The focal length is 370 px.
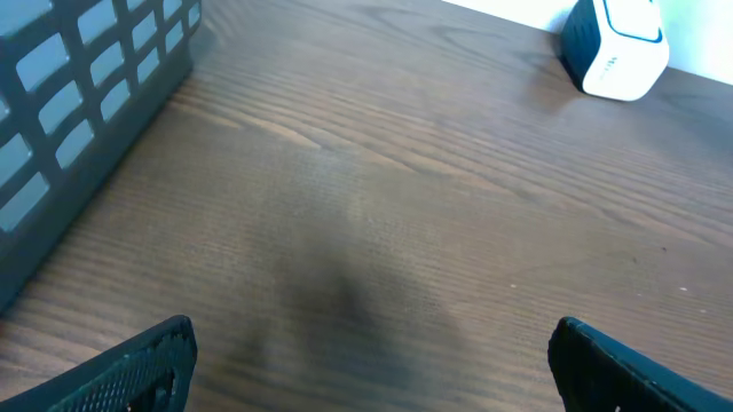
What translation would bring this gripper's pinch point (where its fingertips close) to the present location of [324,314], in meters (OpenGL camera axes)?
(-0.024, -0.026, -0.112)

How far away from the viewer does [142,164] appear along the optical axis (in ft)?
0.786

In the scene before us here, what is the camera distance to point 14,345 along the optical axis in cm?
16.7

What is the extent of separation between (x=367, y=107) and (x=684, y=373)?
294mm

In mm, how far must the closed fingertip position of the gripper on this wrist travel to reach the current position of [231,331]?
122

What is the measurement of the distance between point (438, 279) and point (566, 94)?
308 mm

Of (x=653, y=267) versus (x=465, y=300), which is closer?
(x=465, y=300)

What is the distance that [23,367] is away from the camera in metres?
0.162

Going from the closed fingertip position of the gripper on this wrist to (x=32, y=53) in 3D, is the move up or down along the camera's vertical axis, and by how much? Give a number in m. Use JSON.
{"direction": "up", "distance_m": 0.092}

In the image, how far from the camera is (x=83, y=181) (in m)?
0.197

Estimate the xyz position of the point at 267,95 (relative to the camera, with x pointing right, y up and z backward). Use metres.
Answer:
(-0.084, 0.092, -0.306)

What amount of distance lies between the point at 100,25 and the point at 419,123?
231 mm

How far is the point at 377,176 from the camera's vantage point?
277 mm

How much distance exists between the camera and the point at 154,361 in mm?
78

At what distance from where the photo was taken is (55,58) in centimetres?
15.1

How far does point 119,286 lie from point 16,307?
4.2 cm

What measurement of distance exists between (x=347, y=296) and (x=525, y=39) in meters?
0.438

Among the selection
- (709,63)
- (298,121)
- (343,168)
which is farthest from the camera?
(709,63)

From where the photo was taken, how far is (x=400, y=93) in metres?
0.348

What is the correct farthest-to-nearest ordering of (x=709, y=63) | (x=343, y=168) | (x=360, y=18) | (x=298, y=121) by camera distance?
1. (x=709, y=63)
2. (x=360, y=18)
3. (x=298, y=121)
4. (x=343, y=168)

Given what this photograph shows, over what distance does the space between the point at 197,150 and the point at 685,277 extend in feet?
1.231

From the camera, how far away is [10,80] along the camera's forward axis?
0.133 metres

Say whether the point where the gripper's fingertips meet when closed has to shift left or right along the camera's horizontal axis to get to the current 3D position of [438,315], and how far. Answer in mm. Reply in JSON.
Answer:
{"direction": "right", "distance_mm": 42}

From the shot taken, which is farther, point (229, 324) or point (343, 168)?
point (343, 168)

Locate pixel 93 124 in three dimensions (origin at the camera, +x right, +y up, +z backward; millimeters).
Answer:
(-142, 43, -189)

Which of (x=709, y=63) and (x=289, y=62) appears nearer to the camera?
(x=289, y=62)

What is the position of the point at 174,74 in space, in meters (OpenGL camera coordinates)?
(-0.142, 0.096, -0.269)
